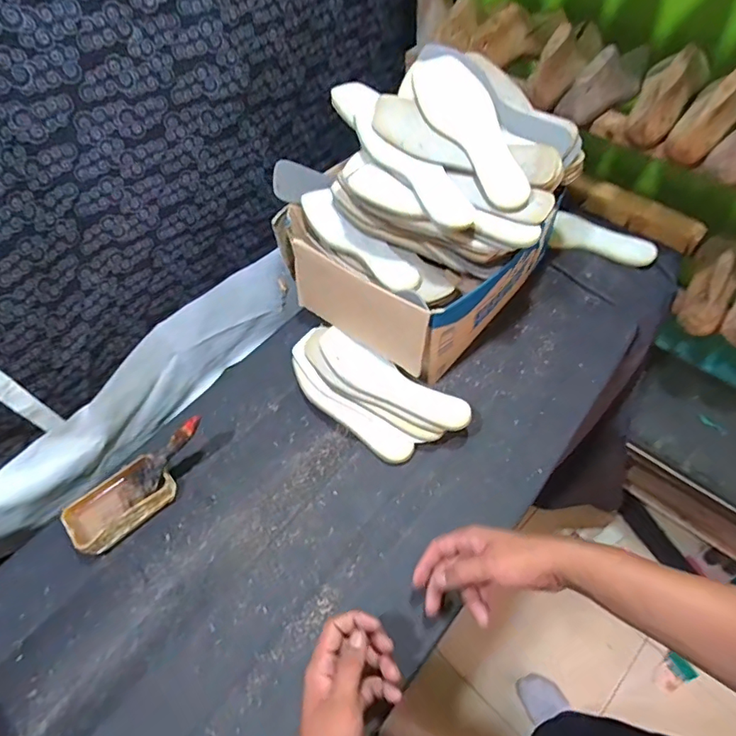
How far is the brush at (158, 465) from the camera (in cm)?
62.7
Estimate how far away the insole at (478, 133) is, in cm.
63.1
